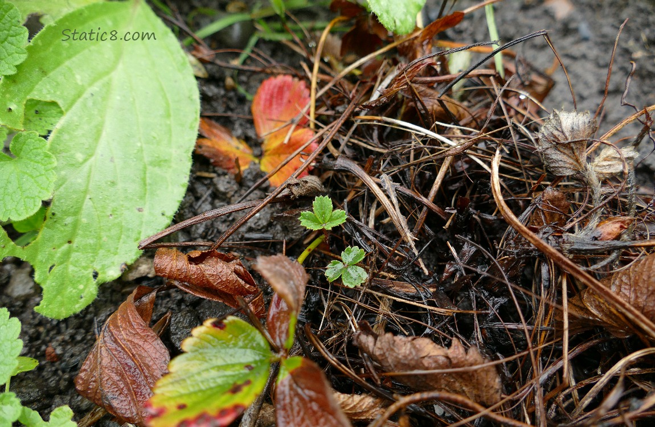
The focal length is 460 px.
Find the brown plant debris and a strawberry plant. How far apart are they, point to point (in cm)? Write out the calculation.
Brown plant debris: at (433, 361), depth ≈ 14.2 cm
Strawberry plant: at (348, 268), depth ≈ 16.3 cm
Offset in the image plane ≈ 3.7 cm
Depth offset = 16.3 - 14.2 = 2.1 cm
Total distance = √(offset in the image plane² + depth offset²) = √(3.7² + 2.1²) = 4.3 cm
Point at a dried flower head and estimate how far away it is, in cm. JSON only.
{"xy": [566, 140], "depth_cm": 16.7}
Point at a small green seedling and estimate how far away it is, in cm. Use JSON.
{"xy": [320, 221], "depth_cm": 16.7}
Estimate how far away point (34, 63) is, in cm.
18.8
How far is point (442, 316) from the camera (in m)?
0.162
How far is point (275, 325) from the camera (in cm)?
14.7
